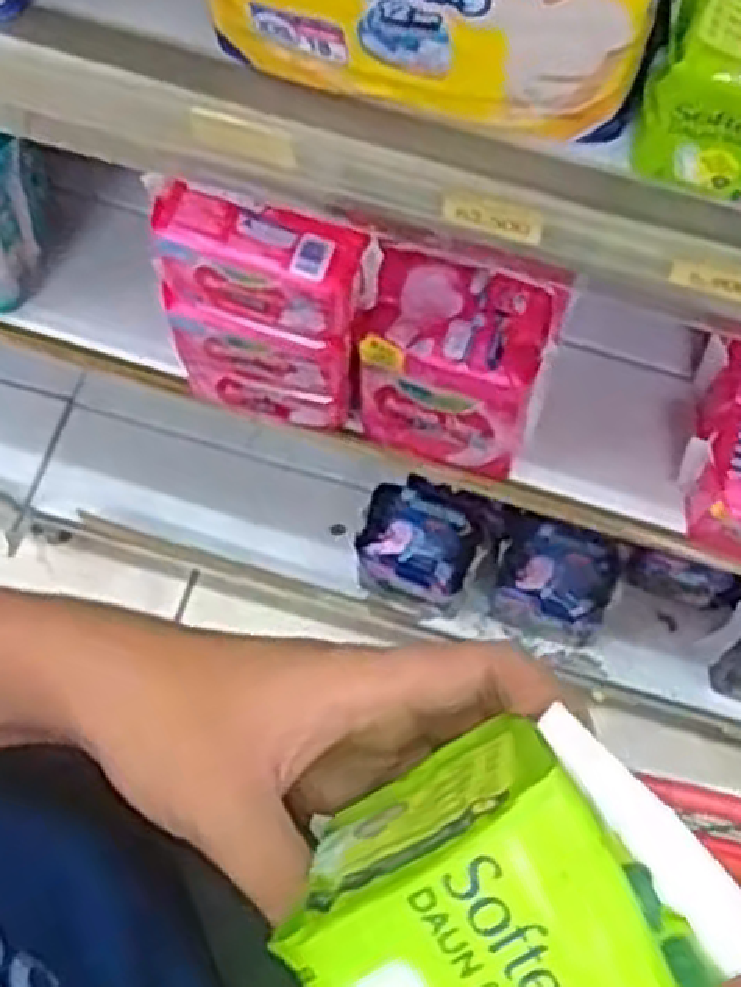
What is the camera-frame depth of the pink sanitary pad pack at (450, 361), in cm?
90.4
